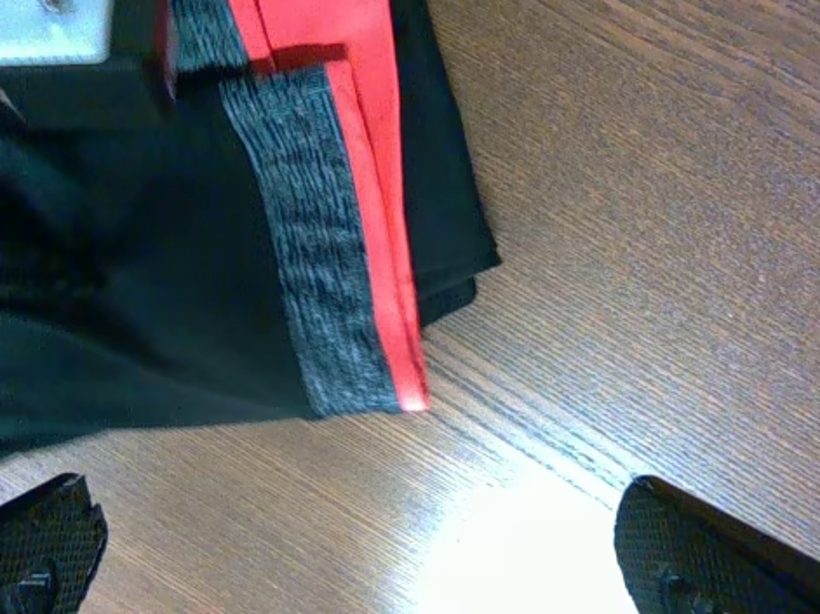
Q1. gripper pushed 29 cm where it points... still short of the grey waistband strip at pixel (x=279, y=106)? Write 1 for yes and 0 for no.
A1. 0

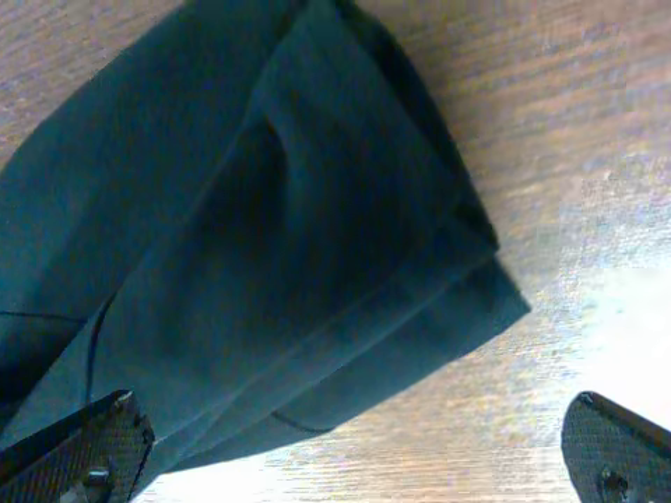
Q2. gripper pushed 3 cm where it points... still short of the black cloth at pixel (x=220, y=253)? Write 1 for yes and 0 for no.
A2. 1

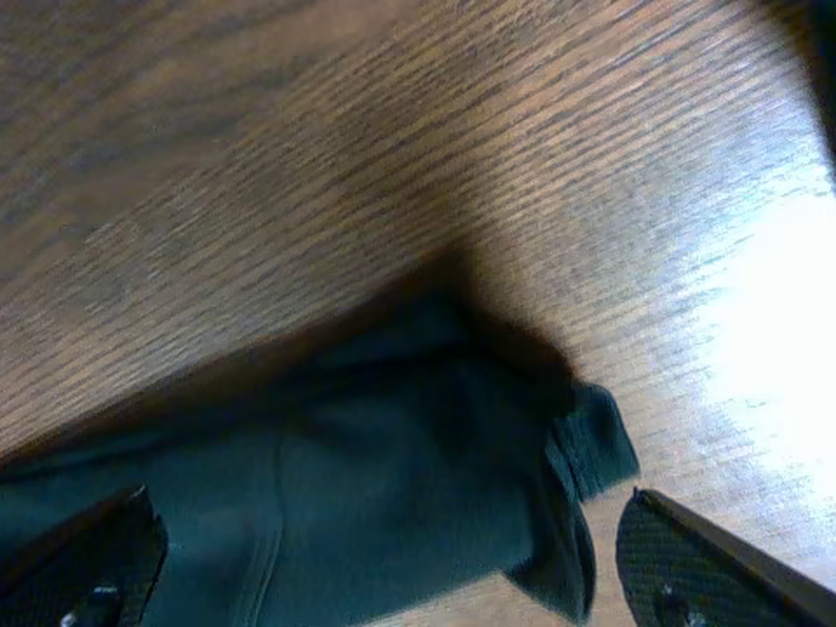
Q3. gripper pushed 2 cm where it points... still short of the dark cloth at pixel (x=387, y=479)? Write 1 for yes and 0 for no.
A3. 1

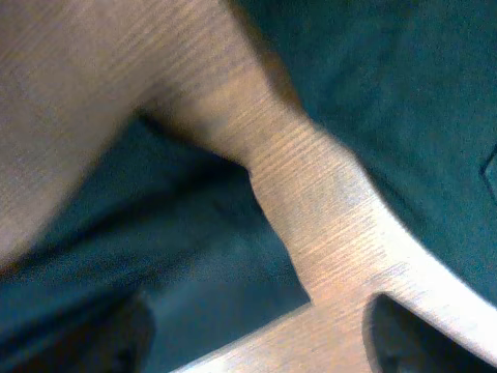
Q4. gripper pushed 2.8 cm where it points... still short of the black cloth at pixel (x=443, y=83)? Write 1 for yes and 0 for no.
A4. 1

